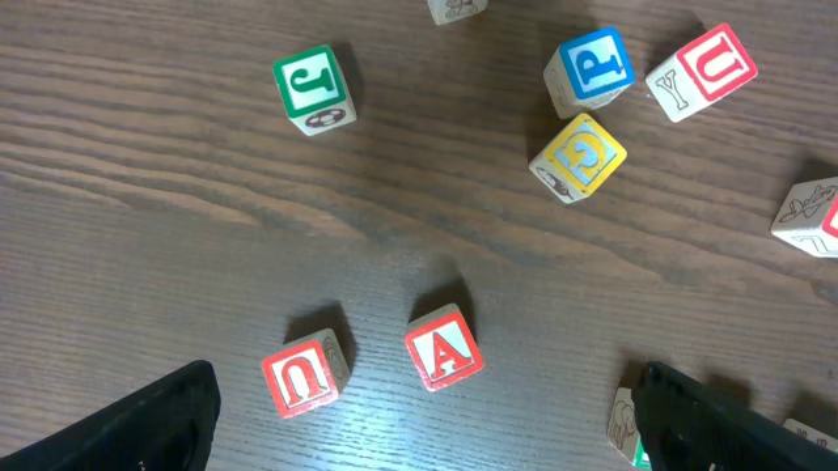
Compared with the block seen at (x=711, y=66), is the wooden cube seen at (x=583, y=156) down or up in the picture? Down.
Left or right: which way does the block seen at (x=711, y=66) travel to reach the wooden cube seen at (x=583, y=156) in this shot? Left.
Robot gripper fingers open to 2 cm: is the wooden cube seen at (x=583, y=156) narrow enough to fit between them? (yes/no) No.
